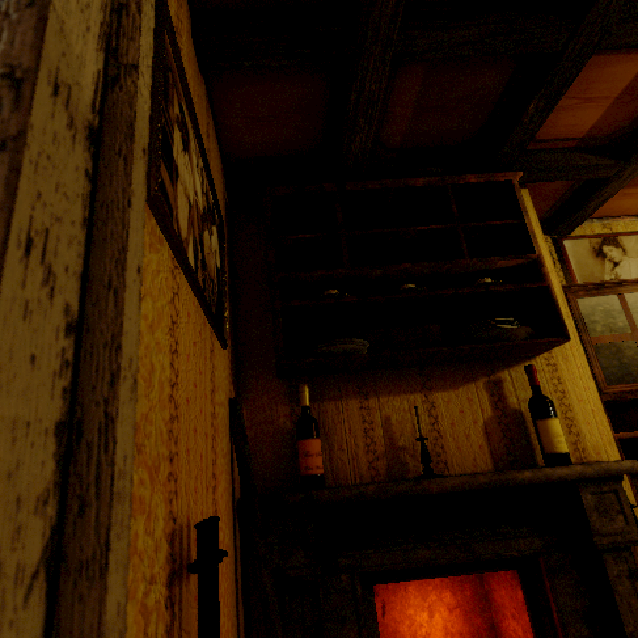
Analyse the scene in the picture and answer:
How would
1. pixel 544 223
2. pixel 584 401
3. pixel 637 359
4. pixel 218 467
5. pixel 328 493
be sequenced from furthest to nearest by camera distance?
pixel 544 223 → pixel 637 359 → pixel 584 401 → pixel 328 493 → pixel 218 467

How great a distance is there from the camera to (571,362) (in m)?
2.28

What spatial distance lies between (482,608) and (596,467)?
3.42ft

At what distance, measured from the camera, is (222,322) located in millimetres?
1677

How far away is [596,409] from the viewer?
2.20m

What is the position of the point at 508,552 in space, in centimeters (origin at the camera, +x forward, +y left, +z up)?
(187, -81, -101)

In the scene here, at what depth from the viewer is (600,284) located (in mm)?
2568

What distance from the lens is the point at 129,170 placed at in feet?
1.80

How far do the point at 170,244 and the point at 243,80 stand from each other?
4.12ft

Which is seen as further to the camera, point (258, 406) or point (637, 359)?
point (637, 359)

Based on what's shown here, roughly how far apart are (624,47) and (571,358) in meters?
1.41

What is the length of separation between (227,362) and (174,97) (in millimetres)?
1044

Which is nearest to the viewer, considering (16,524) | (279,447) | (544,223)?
(16,524)

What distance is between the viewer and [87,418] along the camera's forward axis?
43 centimetres

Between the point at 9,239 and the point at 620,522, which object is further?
the point at 620,522

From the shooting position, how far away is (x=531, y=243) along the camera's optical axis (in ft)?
7.17

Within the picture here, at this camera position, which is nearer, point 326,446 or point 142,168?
point 142,168

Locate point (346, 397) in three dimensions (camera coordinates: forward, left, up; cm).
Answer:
(213, -13, -40)

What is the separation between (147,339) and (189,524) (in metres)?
0.46

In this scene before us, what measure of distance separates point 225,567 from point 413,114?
2135 millimetres

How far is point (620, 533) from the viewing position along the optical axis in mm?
1834

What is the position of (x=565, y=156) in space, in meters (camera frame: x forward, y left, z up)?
(2.51, -1.41, 0.94)

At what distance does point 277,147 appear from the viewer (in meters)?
2.21
